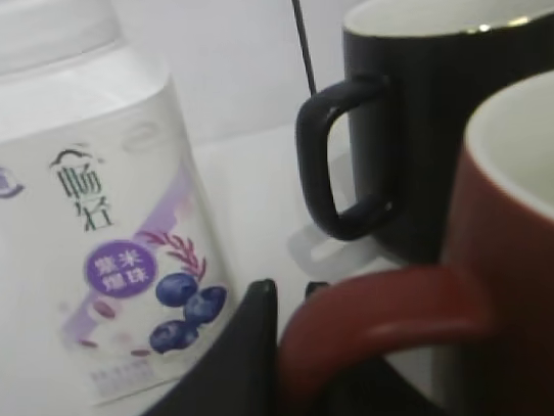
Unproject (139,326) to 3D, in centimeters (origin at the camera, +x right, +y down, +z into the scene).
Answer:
(-4.1, 3.5, 15.1)

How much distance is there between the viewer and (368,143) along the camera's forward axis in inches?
6.69

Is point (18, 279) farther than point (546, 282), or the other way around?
point (18, 279)

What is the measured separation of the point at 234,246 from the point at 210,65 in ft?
0.451

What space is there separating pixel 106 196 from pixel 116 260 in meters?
0.019

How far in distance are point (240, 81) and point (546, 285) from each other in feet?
0.889

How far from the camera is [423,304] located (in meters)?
0.079

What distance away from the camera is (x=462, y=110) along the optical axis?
0.147 meters

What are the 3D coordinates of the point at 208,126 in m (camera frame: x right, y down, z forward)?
(-0.045, -0.054, 0.328)

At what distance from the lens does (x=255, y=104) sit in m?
0.325

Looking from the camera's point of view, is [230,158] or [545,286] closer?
[545,286]

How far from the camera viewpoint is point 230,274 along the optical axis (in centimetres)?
20.8

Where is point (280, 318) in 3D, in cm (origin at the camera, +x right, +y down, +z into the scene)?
(0.1, 3.9, 18.0)

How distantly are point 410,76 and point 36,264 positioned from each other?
0.389ft

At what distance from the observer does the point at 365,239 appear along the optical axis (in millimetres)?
207

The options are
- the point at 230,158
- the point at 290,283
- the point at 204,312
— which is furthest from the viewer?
the point at 230,158

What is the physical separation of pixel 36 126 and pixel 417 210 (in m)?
0.118

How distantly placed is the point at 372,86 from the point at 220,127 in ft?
0.616

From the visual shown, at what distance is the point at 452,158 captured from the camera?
0.155m

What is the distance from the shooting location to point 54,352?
0.191m

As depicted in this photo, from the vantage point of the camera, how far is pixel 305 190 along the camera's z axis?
163 millimetres

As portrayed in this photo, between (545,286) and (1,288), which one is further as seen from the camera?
(1,288)

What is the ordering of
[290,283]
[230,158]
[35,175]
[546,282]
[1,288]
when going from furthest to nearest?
[230,158] → [1,288] → [290,283] → [35,175] → [546,282]
